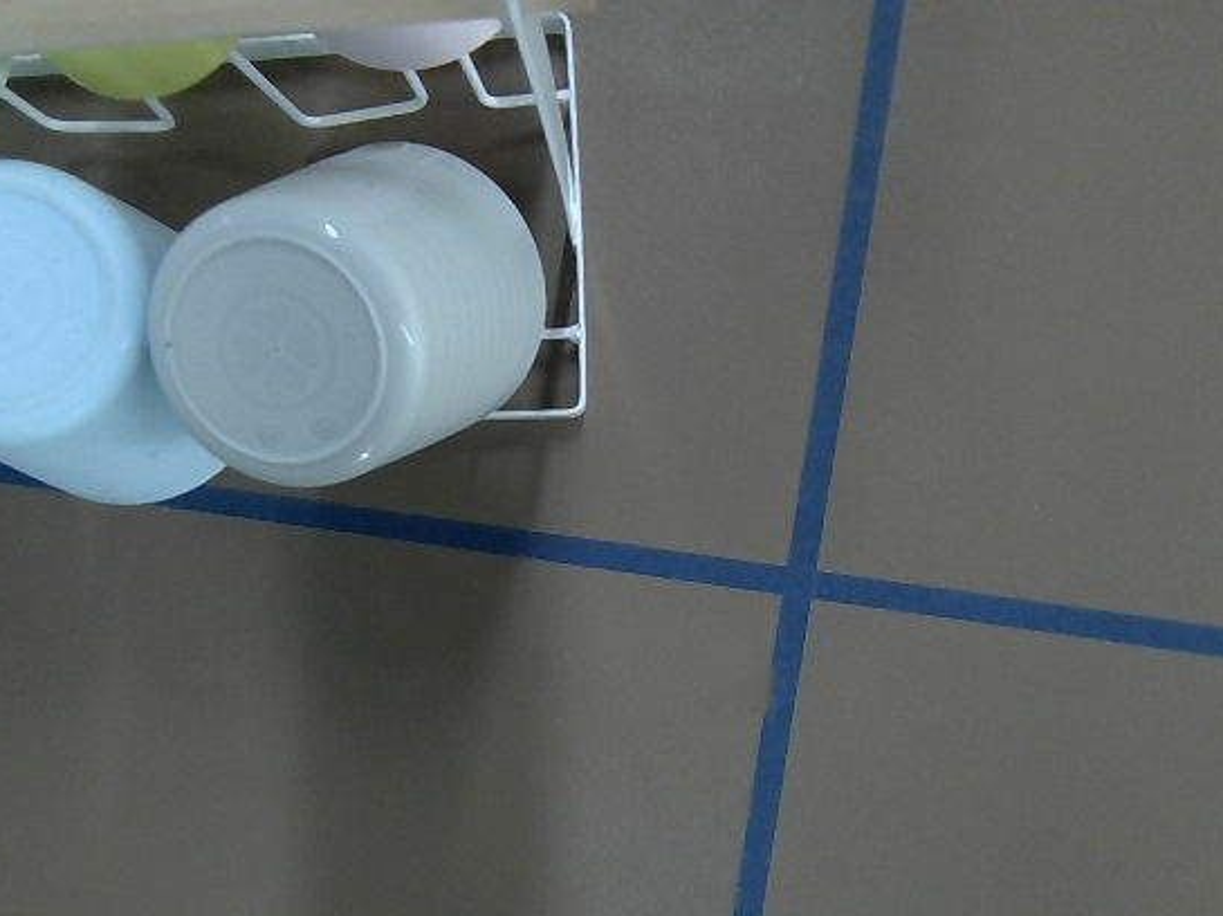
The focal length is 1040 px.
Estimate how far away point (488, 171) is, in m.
0.35
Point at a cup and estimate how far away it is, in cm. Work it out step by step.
Position in the image: (348, 313)
Edge pixels: (290, 176), (408, 453)
Span in the image = √((408 − 290)² + (453 − 176)²) = 301 px
Physical span ≈ 5.9 cm
Distance = focal length × physical span / span in the image = 1040 × 5.9 / 301 = 20.4 cm
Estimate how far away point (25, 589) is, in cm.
37.3
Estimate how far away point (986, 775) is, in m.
0.35
